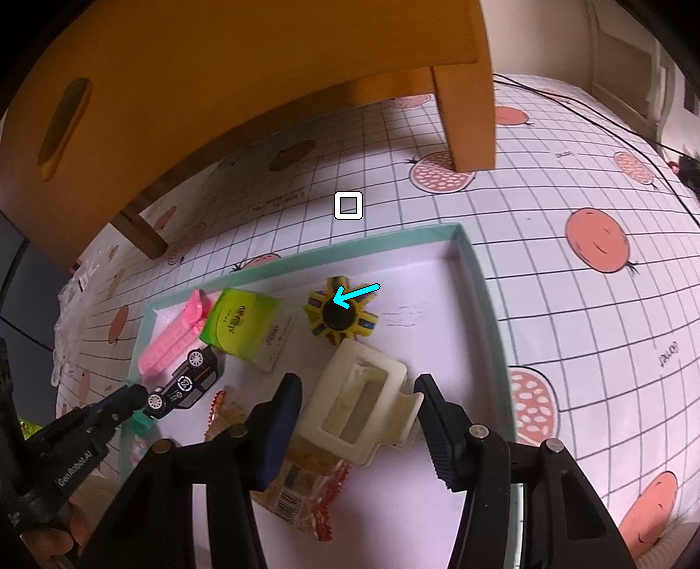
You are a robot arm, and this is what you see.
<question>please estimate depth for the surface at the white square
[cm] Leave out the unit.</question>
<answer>21.5</answer>
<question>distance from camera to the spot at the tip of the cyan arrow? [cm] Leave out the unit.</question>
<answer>13.8</answer>
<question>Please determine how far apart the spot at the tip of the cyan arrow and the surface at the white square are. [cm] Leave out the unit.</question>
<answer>11.3</answer>
